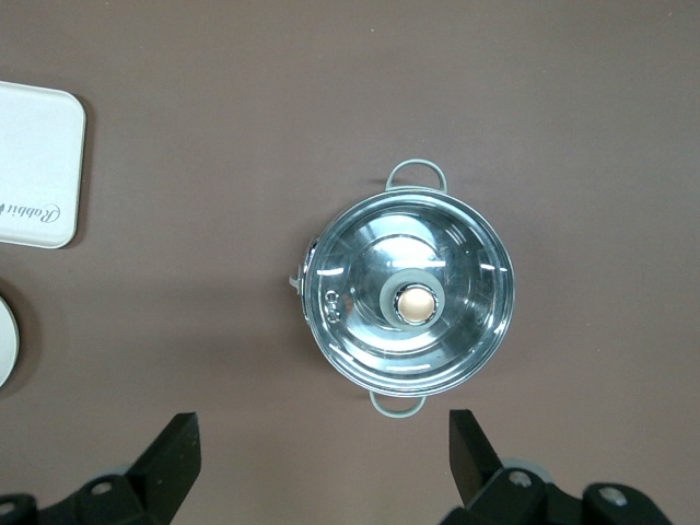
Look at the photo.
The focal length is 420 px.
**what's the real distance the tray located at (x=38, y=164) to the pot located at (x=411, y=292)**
55.0 cm

